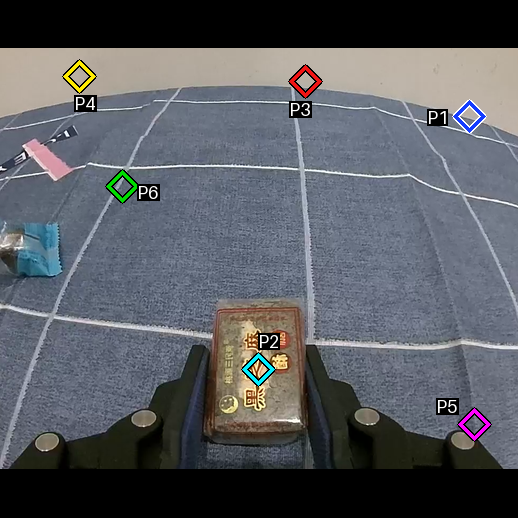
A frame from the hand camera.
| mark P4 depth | 32 centimeters |
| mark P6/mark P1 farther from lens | mark P1 |
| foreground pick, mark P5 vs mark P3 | mark P5 |
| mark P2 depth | 10 centimeters |
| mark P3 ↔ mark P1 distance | 21 centimeters |
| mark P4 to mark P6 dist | 25 centimeters |
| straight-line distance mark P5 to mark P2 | 10 centimeters |
